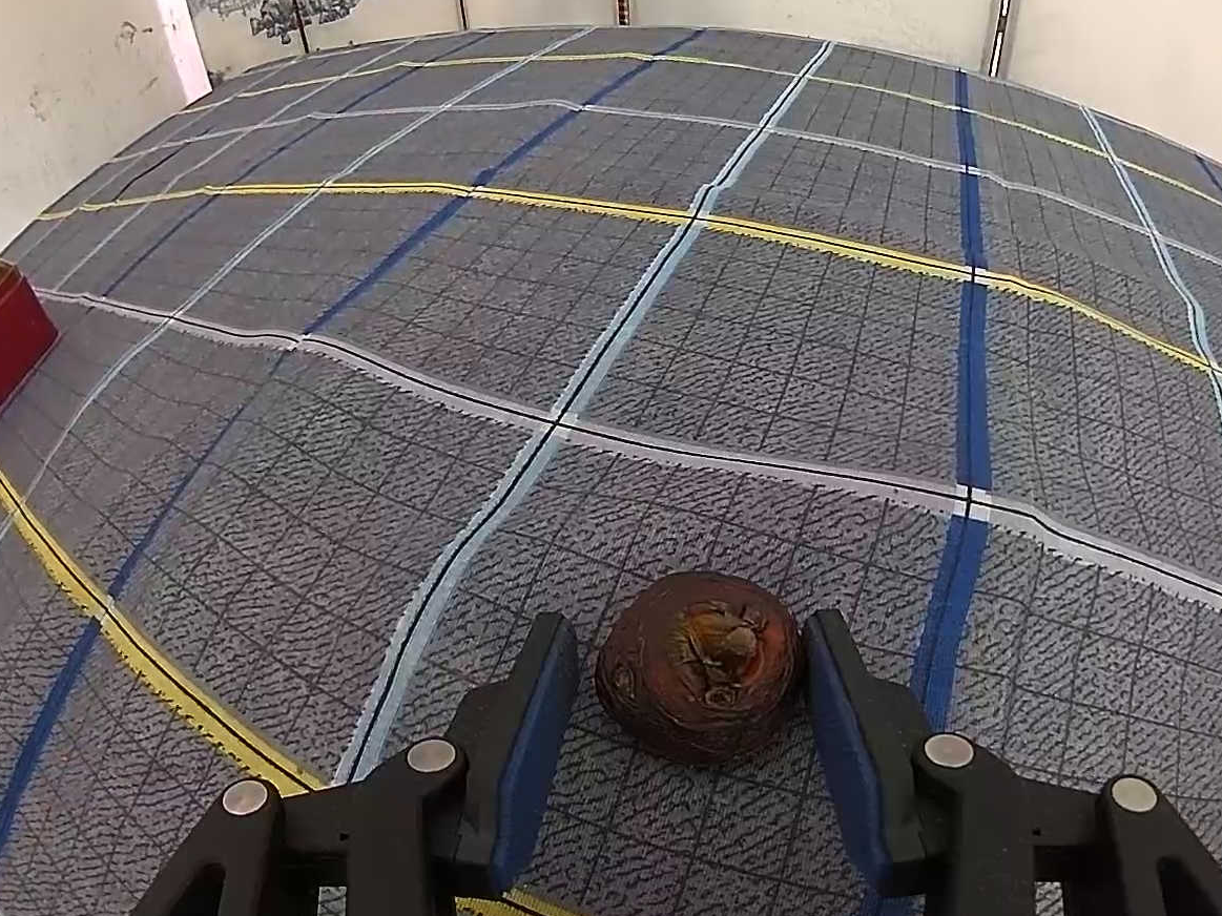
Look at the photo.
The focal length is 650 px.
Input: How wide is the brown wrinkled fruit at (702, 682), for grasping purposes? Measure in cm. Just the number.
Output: 3.6
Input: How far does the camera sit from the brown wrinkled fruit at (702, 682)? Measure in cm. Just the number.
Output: 10.5
